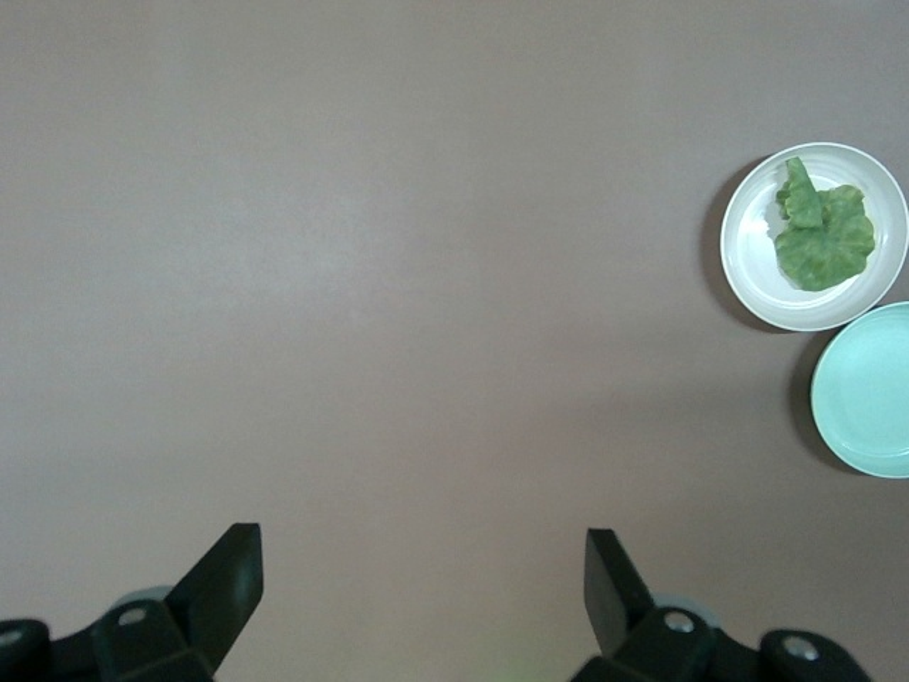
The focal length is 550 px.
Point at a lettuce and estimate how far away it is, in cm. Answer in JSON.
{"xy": [823, 235], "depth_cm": 59.2}
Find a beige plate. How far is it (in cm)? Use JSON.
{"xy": [752, 270], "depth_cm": 60.7}
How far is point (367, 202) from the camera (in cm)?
61.9
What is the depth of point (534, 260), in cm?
62.0
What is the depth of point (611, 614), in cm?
12.3
